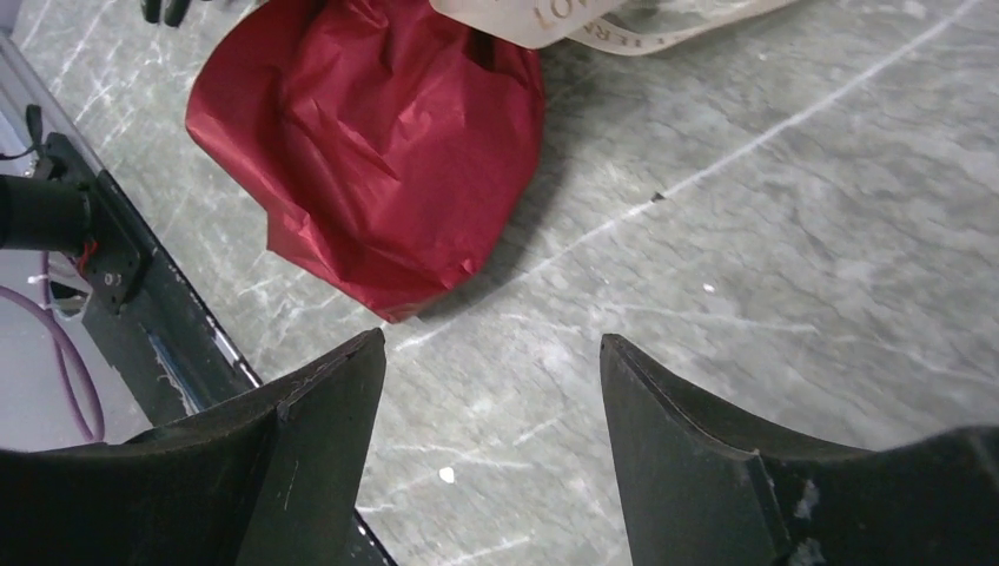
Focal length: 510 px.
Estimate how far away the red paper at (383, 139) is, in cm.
24.4
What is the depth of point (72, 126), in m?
0.495
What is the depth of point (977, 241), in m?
0.195
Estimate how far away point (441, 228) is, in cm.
24.9
